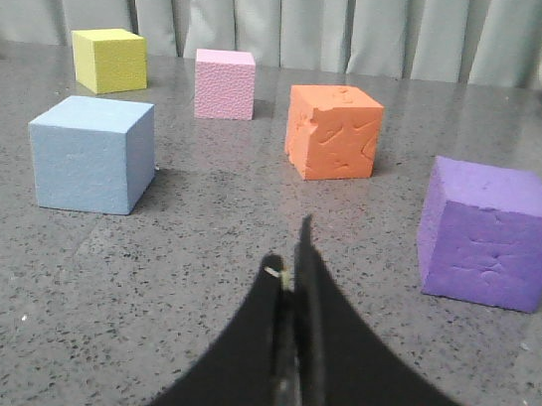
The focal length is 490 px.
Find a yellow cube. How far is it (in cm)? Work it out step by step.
Position in the image: (110, 56)
Opposite edges: (74, 62), (145, 59)
Span in pixels = sqrt((145 - 74)^2 + (62 - 59)^2) = 71 px
Actual span: about 8.4 cm
Distance from the camera = focal length * actual span / span in pixels = 490 * 8.4 / 71 = 58.0 cm
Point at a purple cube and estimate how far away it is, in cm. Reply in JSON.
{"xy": [490, 226], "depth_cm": 25.0}
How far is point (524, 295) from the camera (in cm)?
26.0
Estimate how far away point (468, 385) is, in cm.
21.6
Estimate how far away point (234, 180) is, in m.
0.382
